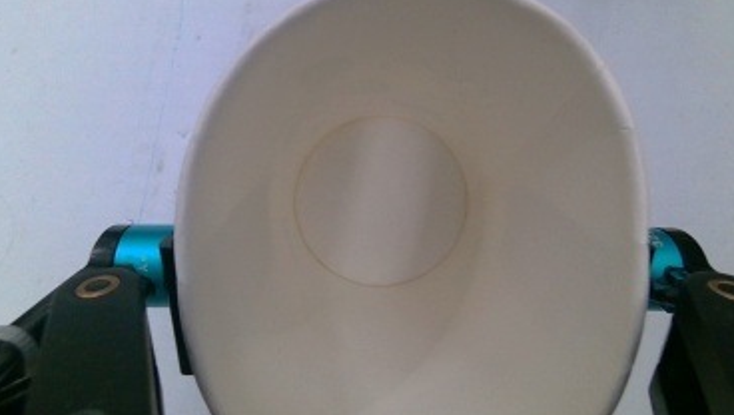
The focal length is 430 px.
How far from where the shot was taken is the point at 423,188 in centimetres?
11.6

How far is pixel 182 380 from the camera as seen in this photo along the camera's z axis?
0.628 ft

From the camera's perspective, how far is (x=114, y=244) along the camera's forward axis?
80mm

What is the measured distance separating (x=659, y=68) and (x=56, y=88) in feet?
0.99

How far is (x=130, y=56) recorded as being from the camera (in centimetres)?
21.6

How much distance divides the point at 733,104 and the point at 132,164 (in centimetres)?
28.9

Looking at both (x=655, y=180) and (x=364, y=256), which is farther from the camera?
(x=655, y=180)

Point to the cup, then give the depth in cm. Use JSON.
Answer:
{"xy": [413, 216], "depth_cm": 11.7}

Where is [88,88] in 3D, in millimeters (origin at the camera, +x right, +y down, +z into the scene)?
(-143, -61, 214)

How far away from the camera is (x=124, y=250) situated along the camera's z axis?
79 mm

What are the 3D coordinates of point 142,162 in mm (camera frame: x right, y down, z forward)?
(-111, -22, 207)

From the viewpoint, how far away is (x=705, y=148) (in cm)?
20.6

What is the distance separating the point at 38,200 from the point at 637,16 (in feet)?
1.02

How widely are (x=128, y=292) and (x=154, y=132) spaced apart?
0.17m

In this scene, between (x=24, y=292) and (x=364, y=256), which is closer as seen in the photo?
(x=364, y=256)

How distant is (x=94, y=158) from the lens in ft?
0.68

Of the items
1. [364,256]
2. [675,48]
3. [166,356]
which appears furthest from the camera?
[675,48]

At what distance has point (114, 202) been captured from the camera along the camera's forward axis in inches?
8.04
